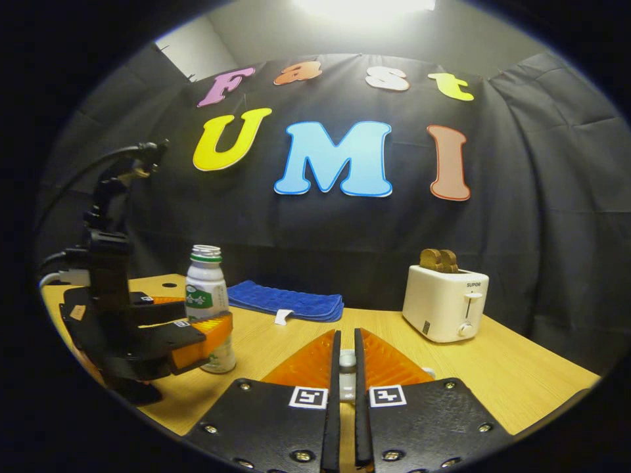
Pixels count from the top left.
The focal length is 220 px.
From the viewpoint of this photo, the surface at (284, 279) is 26 inches away.
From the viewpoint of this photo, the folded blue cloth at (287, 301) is 22 inches away.
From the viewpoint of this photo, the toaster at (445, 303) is 12 inches away.
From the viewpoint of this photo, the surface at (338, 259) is 24 inches away.
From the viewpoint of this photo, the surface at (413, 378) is 3 inches away.
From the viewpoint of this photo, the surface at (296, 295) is 24 inches away.
